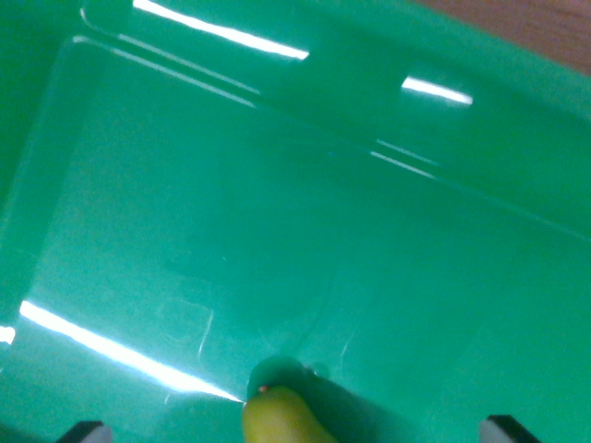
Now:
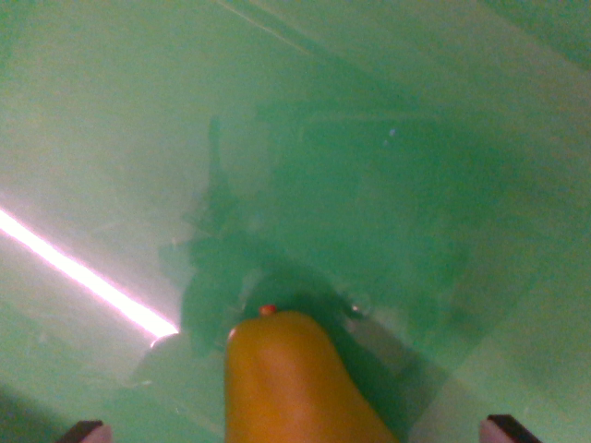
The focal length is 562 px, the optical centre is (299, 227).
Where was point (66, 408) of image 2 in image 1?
out of view
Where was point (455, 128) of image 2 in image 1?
[358, 259]
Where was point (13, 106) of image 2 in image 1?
[88, 290]
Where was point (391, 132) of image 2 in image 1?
[321, 267]
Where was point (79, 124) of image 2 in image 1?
[131, 294]
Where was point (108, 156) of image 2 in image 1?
[151, 310]
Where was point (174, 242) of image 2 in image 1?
[198, 355]
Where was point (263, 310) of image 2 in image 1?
[261, 389]
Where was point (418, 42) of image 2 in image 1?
[327, 215]
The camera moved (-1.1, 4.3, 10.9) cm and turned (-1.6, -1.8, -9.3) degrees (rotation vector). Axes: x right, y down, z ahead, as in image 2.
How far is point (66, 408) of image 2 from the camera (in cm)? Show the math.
Match in image 1: out of view, so can't triangulate
Depth: about 18.7 cm
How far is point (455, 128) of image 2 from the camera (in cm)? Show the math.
Match in image 1: (358, 259)
Lens distortion: small
With the camera's turn undone = (358, 259) rotated by (1.6, 1.8, 9.3) degrees = (371, 254)
Shift in y = 254 - 128 = 126 px
Pixels from centre = 254 - 227 = 27 px
Depth = (focal length * move down - pixels from centre * move ahead) / shift = (562 * 4.3 - 27 * 10.9) / 126 = (2416.6 - 294.3) / 126 = 2122.3 / 126 = 16.8 cm
